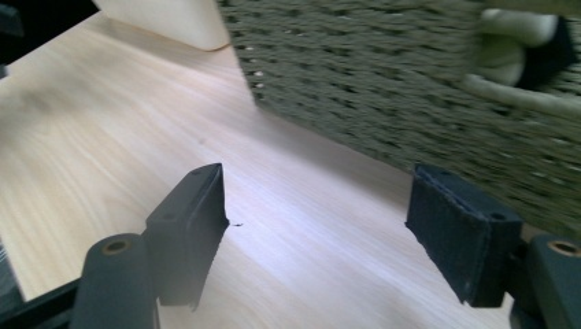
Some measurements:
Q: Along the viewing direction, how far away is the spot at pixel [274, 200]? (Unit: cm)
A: about 18.9cm
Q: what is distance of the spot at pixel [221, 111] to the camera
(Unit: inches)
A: about 10.0in
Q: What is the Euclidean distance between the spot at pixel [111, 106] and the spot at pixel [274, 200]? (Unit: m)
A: about 0.221m
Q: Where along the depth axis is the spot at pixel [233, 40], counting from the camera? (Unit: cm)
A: about 20.0cm
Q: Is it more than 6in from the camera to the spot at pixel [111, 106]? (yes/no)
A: yes
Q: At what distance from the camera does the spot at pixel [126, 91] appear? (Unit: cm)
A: about 31.1cm
